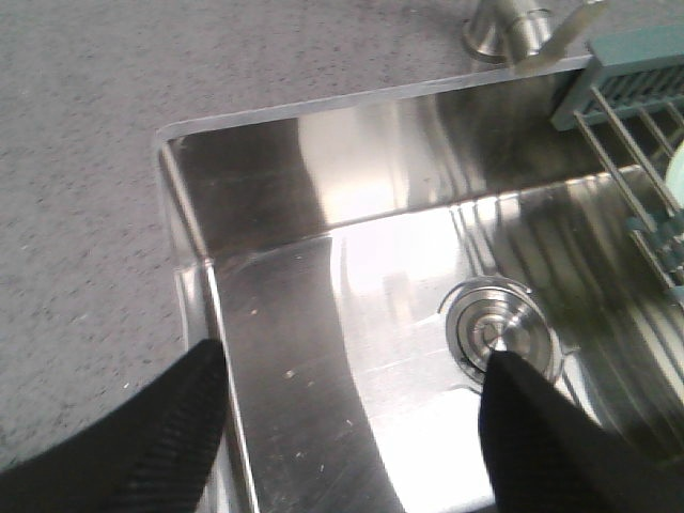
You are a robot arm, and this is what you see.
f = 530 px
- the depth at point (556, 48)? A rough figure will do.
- 39 cm.
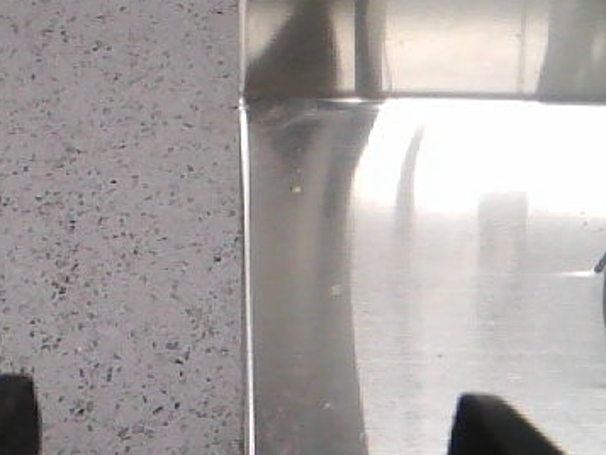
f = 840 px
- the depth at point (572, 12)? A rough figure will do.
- 52 cm.
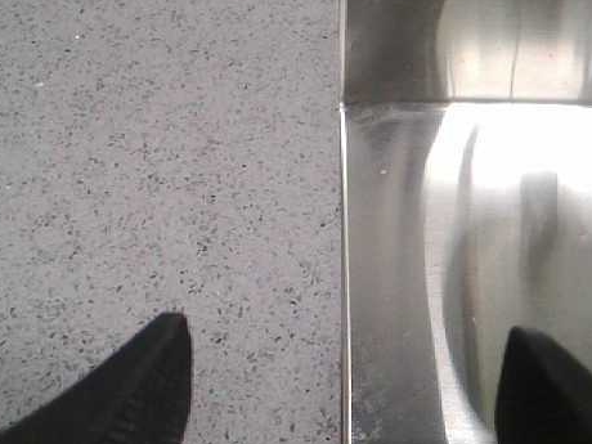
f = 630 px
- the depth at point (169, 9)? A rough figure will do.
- 34 cm.
